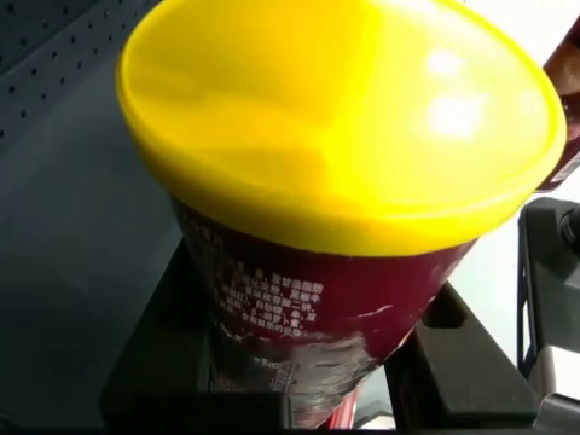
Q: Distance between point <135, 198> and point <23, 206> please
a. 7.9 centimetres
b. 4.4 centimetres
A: a. 7.9 centimetres
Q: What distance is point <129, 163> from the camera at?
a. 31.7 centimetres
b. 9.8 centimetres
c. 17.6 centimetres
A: a. 31.7 centimetres
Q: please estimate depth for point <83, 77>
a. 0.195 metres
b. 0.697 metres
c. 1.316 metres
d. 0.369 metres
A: d. 0.369 metres
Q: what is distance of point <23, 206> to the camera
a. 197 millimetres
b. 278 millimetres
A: b. 278 millimetres
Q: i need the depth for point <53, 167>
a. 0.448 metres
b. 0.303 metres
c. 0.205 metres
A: b. 0.303 metres
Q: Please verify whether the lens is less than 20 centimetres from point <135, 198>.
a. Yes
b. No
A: b. No
